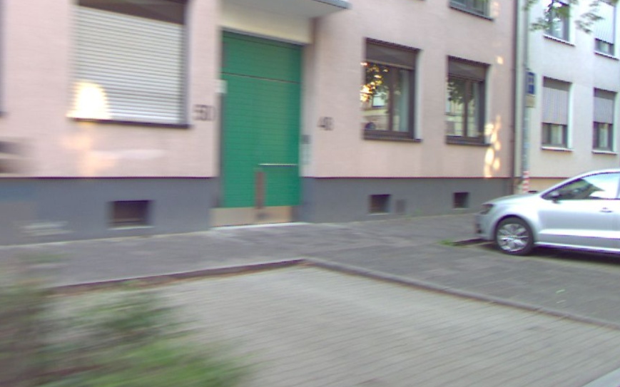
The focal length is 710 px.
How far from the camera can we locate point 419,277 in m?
8.57

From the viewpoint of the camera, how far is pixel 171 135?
10.6m

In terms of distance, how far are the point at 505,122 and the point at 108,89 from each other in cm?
1188

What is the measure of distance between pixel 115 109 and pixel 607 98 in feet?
62.2

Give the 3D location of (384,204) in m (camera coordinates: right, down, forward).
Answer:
(1.49, 0.22, 15.36)

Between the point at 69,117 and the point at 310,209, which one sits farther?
the point at 310,209

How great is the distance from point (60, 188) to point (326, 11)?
620 centimetres

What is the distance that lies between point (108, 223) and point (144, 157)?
1.11 metres

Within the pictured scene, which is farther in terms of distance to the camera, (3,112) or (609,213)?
(609,213)

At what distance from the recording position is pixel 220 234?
1080 centimetres

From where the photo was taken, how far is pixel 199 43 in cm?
1087

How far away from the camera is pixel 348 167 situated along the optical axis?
1395 centimetres

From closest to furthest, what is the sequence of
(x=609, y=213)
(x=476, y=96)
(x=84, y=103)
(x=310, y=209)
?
(x=84, y=103) < (x=609, y=213) < (x=310, y=209) < (x=476, y=96)

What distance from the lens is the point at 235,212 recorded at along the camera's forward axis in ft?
39.6

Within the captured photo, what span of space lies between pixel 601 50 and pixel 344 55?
12.8 m

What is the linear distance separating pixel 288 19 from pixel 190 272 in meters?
6.17

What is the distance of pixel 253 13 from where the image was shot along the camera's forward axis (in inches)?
472

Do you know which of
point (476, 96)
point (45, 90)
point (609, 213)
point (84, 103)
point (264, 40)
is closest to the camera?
point (45, 90)

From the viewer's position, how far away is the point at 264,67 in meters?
12.5

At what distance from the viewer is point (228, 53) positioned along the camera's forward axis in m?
11.8

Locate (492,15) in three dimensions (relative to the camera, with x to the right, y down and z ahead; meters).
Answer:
(4.34, -4.17, 18.11)

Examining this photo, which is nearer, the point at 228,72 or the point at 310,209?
the point at 228,72

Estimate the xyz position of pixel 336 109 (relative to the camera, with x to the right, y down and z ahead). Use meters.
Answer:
(0.47, -1.53, 13.61)
